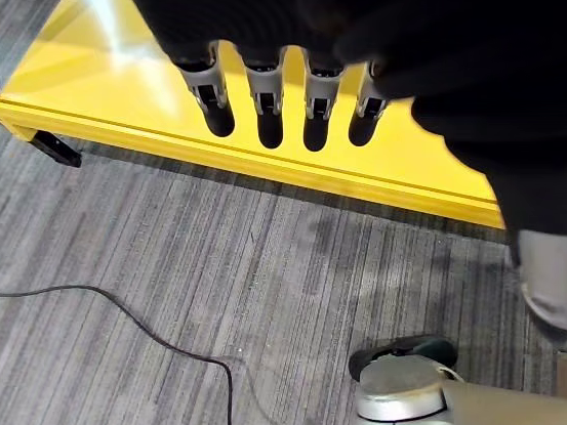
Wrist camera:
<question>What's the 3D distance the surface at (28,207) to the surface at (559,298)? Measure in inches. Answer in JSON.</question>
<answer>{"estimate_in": 34.9}</answer>
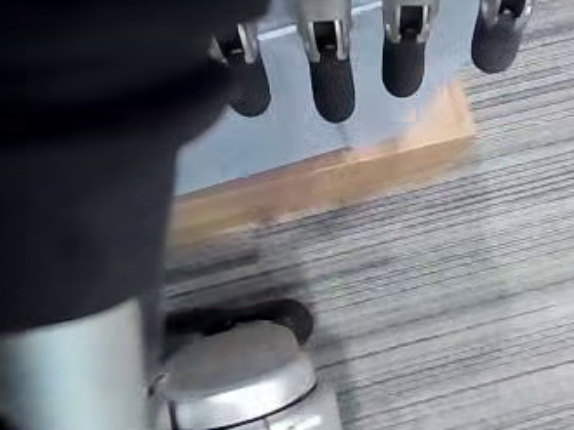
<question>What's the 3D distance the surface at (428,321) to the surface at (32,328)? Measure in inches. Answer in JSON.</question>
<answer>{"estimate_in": 22.6}</answer>
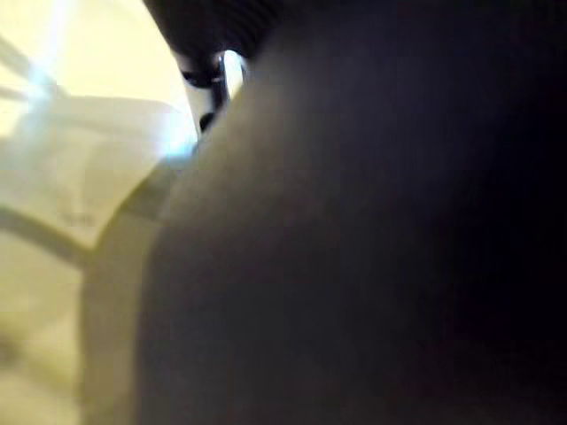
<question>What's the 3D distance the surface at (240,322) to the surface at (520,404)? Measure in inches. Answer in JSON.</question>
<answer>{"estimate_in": 1.9}</answer>
